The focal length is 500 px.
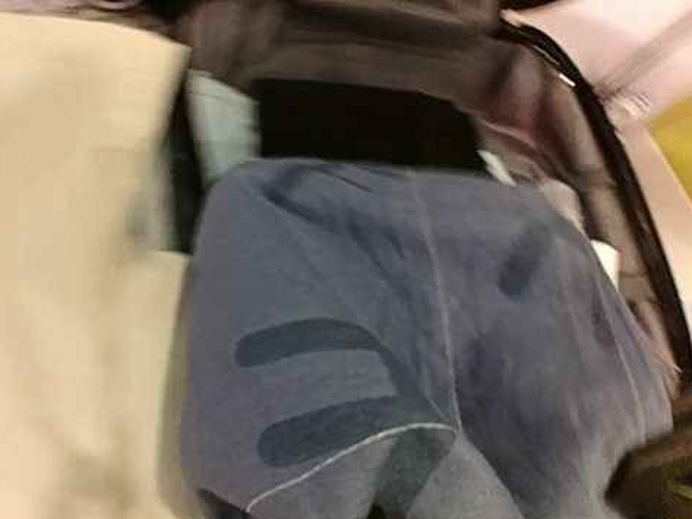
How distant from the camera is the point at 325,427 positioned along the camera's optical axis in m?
0.09

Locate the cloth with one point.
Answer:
(433, 369)

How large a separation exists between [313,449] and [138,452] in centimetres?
11.6

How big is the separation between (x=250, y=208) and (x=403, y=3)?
27.5cm

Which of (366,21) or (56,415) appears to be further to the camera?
(366,21)

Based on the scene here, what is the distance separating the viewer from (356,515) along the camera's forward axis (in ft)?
0.26

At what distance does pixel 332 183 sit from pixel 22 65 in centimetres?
17.2

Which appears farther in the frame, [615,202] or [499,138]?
[499,138]

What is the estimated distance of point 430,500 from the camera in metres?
0.09

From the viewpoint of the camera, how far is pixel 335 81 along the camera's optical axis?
0.40 metres

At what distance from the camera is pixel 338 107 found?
0.36m

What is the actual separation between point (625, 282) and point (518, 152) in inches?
6.80

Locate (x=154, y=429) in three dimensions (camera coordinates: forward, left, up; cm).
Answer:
(17.3, 7.3, -6.4)

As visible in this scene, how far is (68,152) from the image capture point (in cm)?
20.5

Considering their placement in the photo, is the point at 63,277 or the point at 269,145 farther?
the point at 269,145

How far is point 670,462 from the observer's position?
0.10 meters

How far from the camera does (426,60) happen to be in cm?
42.3

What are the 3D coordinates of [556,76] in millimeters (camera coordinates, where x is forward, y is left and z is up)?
(459, -216, 189)
